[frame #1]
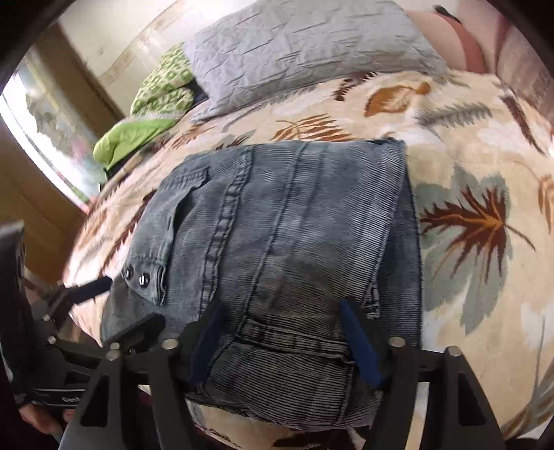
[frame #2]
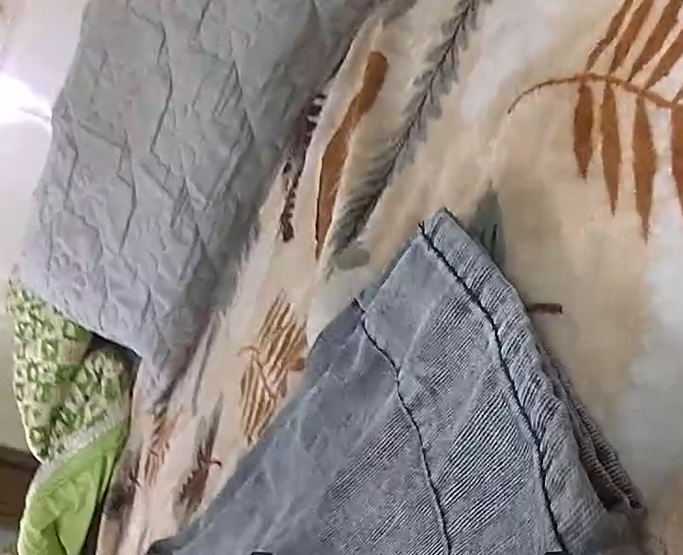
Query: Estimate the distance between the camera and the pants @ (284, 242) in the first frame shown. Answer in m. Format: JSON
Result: {"estimate_m": 0.118}
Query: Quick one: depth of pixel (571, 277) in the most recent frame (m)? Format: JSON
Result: {"estimate_m": 0.189}
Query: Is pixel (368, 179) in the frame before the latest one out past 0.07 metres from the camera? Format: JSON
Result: {"estimate": true}
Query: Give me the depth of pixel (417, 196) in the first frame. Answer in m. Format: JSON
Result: {"estimate_m": 0.132}
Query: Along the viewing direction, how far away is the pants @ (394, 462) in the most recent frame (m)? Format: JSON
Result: {"estimate_m": 0.218}
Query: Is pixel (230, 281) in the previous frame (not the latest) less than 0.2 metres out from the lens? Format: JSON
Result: {"estimate": true}
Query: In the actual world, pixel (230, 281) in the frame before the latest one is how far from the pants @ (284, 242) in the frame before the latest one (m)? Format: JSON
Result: {"estimate_m": 0.038}
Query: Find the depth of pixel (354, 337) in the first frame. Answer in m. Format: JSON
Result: {"estimate_m": 0.084}
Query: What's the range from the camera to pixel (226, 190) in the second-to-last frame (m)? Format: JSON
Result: {"estimate_m": 0.142}
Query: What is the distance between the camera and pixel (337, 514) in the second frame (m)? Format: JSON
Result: {"estimate_m": 0.243}
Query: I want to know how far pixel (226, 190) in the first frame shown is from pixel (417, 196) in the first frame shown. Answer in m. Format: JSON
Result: {"estimate_m": 0.140}
